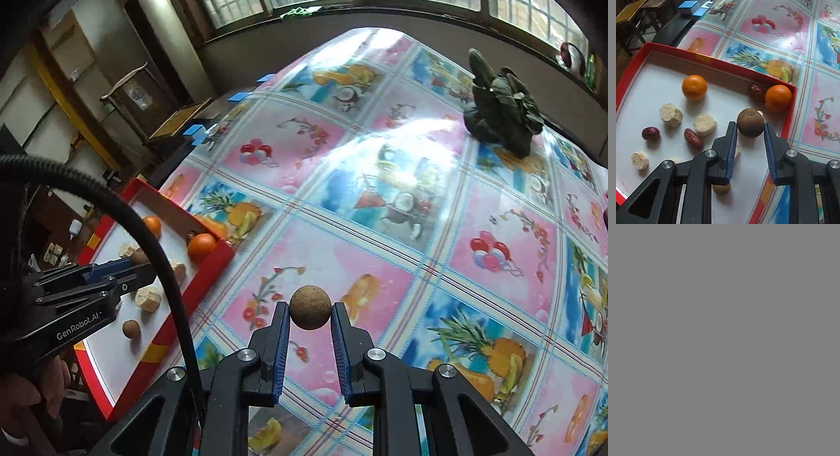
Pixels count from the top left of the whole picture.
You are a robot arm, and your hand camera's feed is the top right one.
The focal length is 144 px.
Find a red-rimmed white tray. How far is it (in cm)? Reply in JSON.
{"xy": [714, 63], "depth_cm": 19.4}
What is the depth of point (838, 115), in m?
0.20
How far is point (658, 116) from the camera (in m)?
0.17
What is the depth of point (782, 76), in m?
0.22
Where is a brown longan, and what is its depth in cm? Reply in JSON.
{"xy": [750, 122], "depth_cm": 11.6}
